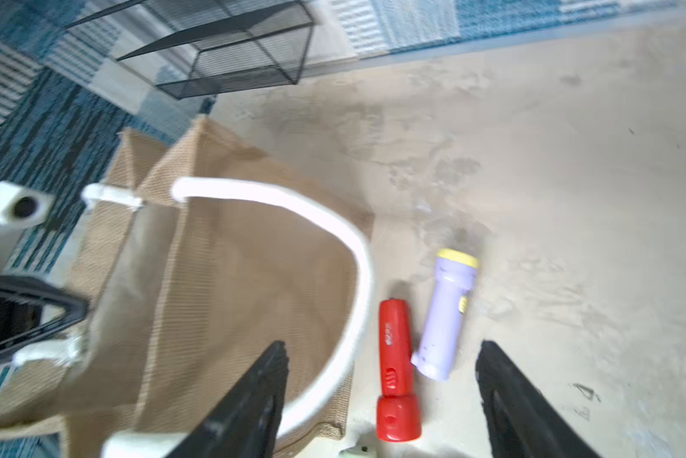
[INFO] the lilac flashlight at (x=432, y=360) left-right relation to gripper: right
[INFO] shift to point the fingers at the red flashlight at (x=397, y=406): right: 1.3 cm and down: 20.6 cm
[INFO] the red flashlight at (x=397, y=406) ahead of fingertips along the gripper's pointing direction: 10.4 cm
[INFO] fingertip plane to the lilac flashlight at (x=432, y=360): 12.9 cm
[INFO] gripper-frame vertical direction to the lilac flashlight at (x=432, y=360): down
